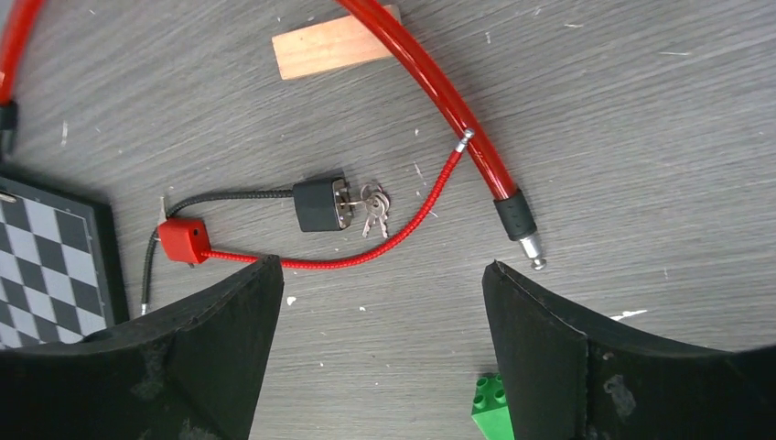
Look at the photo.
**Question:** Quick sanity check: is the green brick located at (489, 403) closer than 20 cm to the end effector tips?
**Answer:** yes

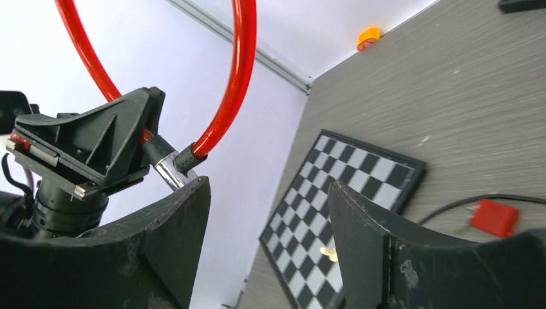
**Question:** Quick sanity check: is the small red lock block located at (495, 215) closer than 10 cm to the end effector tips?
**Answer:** no

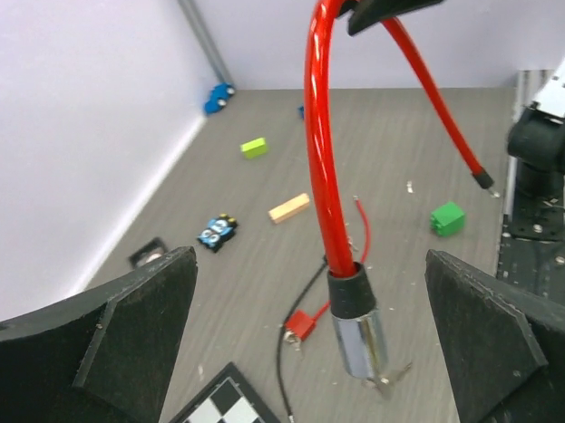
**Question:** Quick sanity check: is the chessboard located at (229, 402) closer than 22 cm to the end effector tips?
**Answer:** no

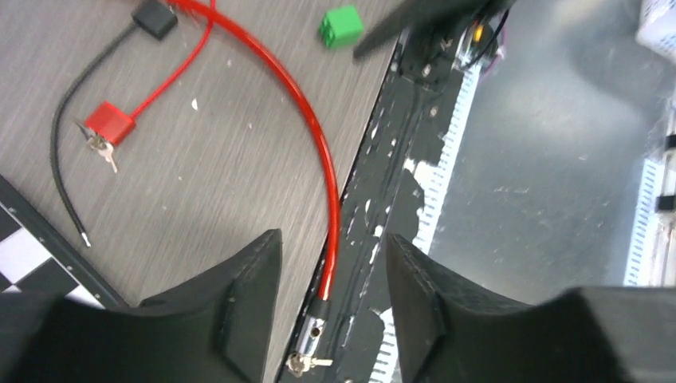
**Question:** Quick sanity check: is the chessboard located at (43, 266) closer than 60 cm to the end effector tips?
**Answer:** yes

